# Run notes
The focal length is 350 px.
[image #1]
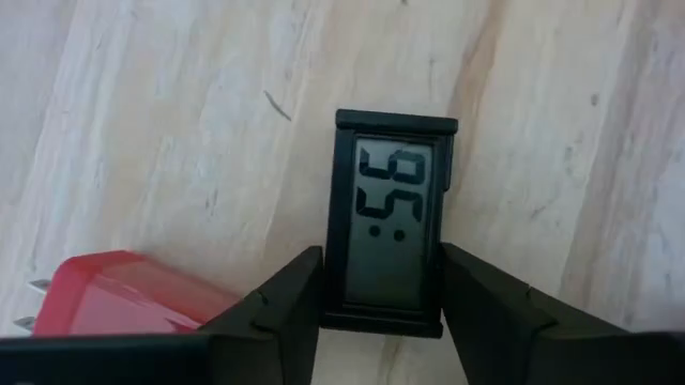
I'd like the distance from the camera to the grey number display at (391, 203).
9.8 cm
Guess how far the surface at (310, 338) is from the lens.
8.5 cm
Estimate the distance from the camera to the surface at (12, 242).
14.6 cm
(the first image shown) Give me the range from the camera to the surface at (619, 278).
10.4 cm
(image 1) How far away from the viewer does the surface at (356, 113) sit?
9.7 cm
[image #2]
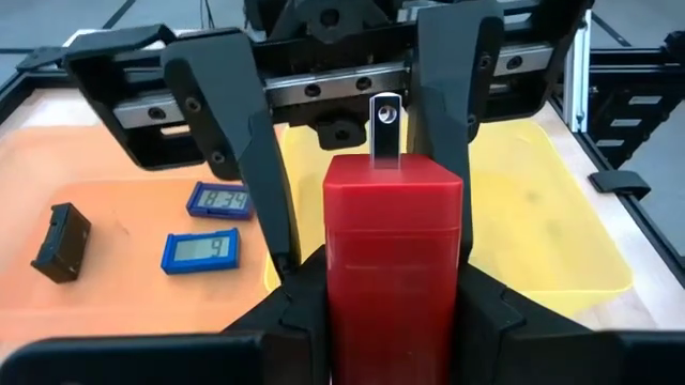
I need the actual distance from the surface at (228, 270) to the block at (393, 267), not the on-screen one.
26.2 cm
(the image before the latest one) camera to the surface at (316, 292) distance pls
8.8 cm
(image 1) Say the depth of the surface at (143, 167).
13.2 cm
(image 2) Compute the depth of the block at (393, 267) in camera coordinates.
7.2 cm
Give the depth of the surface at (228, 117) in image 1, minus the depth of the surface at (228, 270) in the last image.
-18.0 cm
